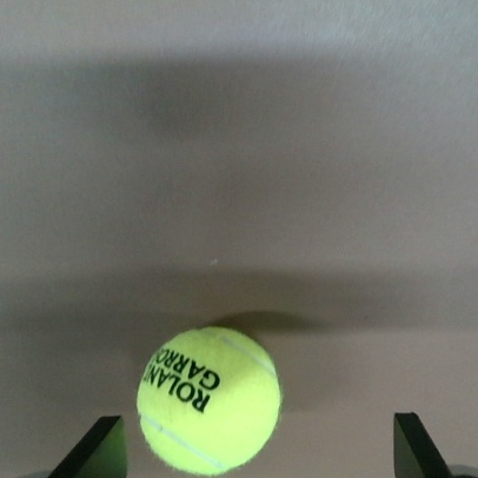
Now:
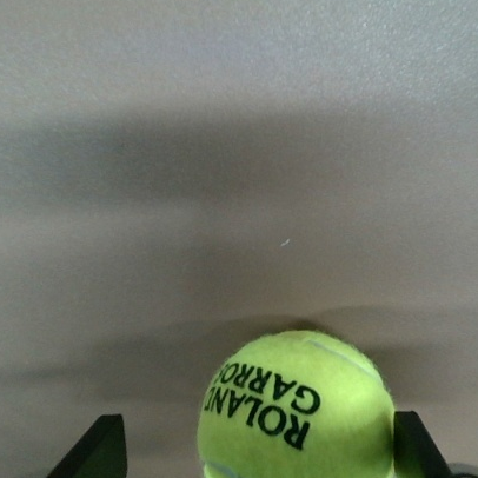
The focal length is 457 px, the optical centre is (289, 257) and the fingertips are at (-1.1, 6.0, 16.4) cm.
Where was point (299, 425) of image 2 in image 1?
[203, 396]
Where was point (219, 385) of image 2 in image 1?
[154, 364]
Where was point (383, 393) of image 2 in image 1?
[271, 380]
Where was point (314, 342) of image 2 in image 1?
[225, 338]
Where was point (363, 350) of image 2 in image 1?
[263, 344]
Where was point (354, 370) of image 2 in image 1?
[249, 361]
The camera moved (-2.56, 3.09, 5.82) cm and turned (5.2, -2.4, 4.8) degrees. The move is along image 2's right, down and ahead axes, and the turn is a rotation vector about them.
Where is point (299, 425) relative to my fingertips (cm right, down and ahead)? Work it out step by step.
In image 1: (203, 396)
Lens distortion: small
With the camera's turn undone = (203, 396) rotated by (-5.2, 2.4, -4.8) degrees = (234, 448)
Shift in x = 234 - 299 = -65 px
Pixels from centre = 234 - 289 = -55 px
Depth = (focal length * move right - pixels from centre * move ahead) / shift = (457 * (-2.56) - (-55) * 5.82) / (-65) = (-1169.92 - (-320.1)) / (-65) = -849.82 / (-65) = 13.1 cm
Right of the camera = (x - centre x) * depth / focal length = (299 - 289) * 13.1 / 457 = 0.3 cm
Down from the camera = (y - centre y) * depth / focal length = (425 - 257) * 13.1 / 457 = 4.8 cm
Offset = (right, down, depth) - fingertips = (0.3, 4.8, 13.1) - (-1.1, 6.0, 16.4) = (1.4, -1.2, -3.3) cm
Between the fingers? maybe
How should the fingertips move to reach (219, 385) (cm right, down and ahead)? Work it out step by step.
In image 1: (154, 364)
Lens distortion: small
With the camera's turn undone = (154, 364) rotated by (-5.2, 2.4, -4.8) degrees = (183, 418)
Shift in x = 183 - 219 = -36 px
Pixels from centre = 183 - 289 = -106 px
Depth = (focal length * move right - pixels from centre * move ahead) / shift = (457 * (-2.56) - (-106) * 5.82) / (-36) = (-1169.92 - (-616.92)) / (-36) = -553 / (-36) = 15.4 cm
Right of the camera = (x - centre x) * depth / focal length = (219 - 289) * 15.4 / 457 = -2.4 cm
Down from the camera = (y - centre y) * depth / focal length = (385 - 257) * 15.4 / 457 = 4.3 cm
Offset = (right, down, depth) - fingertips = (-2.4, 4.3, 15.4) - (-1.1, 6.0, 16.4) = (-1.3, -1.7, -1.0) cm
Between the fingers? maybe
